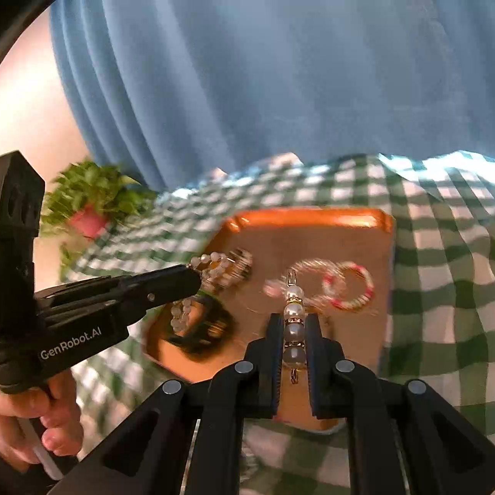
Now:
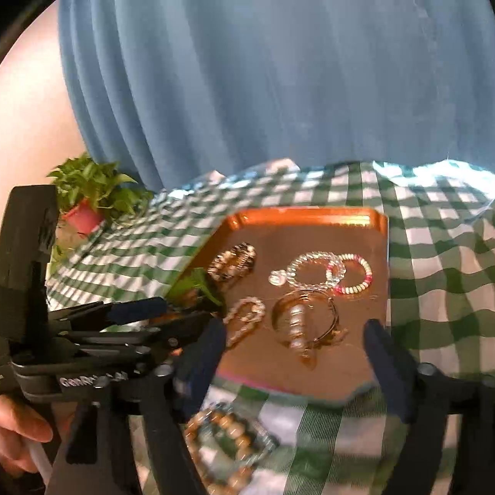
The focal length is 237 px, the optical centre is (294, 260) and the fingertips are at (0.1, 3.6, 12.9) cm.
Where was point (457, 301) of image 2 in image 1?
[466, 318]
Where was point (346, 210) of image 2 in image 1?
[349, 210]
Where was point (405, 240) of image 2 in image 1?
[413, 245]
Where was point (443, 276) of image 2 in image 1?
[452, 288]
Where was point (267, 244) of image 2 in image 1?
[265, 250]
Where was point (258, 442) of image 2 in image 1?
[243, 462]
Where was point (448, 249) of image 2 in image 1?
[460, 255]
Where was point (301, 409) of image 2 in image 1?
[289, 435]
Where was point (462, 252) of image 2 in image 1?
[475, 259]
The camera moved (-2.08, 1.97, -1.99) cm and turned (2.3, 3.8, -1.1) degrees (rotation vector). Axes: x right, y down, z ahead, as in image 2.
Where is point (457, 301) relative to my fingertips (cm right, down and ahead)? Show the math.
In image 1: (466, 318)
Lens distortion: too large to triangulate
Estimated depth ~ 18.4 cm
Right of the camera ~ 15.5 cm
Down from the camera ~ 3.9 cm
Offset = (right, down, depth) - fingertips = (15.5, 3.9, 18.4) - (0.1, 3.6, 12.9) = (15.4, 0.3, 5.5) cm
Would the fingertips close on that exact spot? no
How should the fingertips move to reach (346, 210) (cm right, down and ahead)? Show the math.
In image 1: (349, 210)
Lens distortion: small
Without the rotation = (349, 210) rotated by (-2.3, -3.8, 1.1) degrees = (333, 221)
Disparity in x = 333 - 346 = -13 px
Pixels from centre = 333 - 294 = 39 px
Depth = (focal length * move right - pixels from centre * move ahead) / disparity = (237 * (-2.08) - 39 * (-1.99)) / (-13) = (-492.96 - (-77.61)) / (-13) = -415.35 / (-13) = 32.0 cm
Right of the camera ~ 7.2 cm
Down from the camera ~ -7.0 cm
Offset = (right, down, depth) - fingertips = (7.2, -7.0, 32.0) - (0.1, 3.6, 12.9) = (7.1, -10.6, 19.1) cm
Would the fingertips close on that exact spot? no
